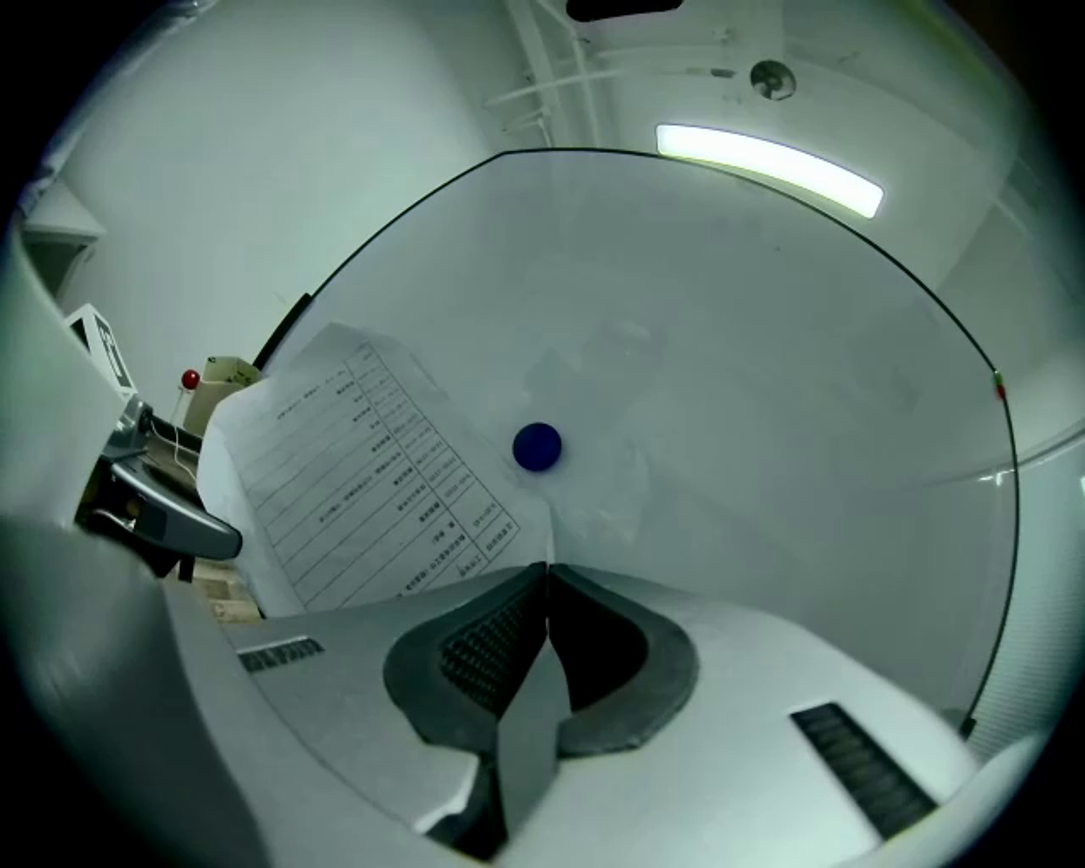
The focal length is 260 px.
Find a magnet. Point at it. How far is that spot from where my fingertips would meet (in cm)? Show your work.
Where the fingertips would meet: at (531, 551), depth ≈ 10.7 cm
Magnet: at (538, 446), depth ≈ 16.0 cm
Ahead = object depth − fingertip depth = 16.0 − 10.7 = 5.3 cm
Right of the fingertips ≈ 0.1 cm
Down from the fingertips ≈ -4.3 cm
Straight-line distance = √(ahead² + right² + down²) = √(5.3² + 0.1² + (-4.3)²) = 6.8 cm
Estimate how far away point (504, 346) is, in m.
0.20
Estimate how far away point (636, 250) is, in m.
0.22
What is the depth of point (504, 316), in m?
0.21
